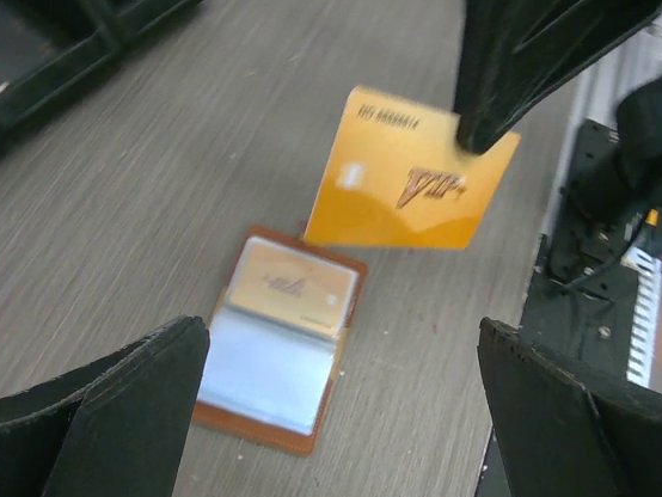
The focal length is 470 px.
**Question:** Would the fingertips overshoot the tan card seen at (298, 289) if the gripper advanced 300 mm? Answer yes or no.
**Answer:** yes

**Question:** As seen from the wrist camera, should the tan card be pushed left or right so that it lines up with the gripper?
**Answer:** right

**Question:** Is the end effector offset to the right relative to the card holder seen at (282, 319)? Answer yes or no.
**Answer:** yes

